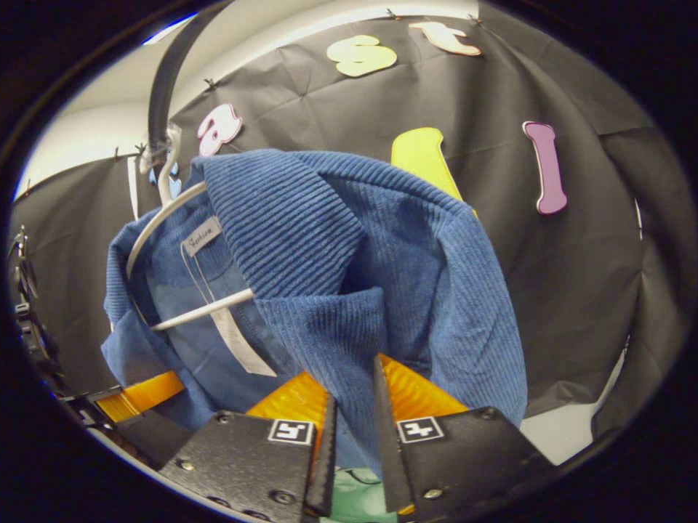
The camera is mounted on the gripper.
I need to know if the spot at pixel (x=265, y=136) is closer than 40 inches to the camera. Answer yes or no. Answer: yes
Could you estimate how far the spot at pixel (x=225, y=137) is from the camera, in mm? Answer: 557
